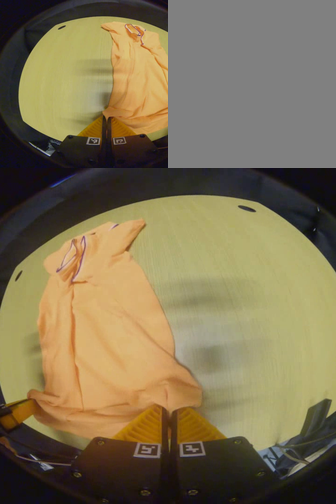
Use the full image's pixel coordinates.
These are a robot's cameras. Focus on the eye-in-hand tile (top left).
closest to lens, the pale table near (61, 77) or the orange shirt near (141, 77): the orange shirt
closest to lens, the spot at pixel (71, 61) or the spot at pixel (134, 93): the spot at pixel (134, 93)
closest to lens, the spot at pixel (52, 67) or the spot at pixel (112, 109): the spot at pixel (112, 109)
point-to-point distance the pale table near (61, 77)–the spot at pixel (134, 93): 8.4 in
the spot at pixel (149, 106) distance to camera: 5.2 in
